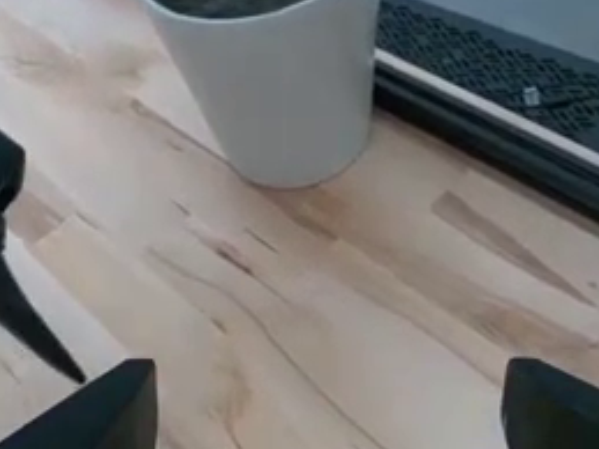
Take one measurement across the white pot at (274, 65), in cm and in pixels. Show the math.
Actual size ≈ 11.4 cm
Edge pixels: (158, 32), (375, 32)
Size in pixels = 375 − 158 = 217 px
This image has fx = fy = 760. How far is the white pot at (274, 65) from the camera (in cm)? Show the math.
Depth = focal length × actual size ÷ size in pixels = 760 × 11.4 ÷ 217 = 39.9 cm
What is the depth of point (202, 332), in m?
0.420
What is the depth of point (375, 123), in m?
0.494
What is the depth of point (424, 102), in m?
0.470
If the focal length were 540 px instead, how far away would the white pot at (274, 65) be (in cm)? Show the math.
Depth = focal length × actual size ÷ size in pixels = 540 × 11.4 ÷ 217 = 28.4 cm
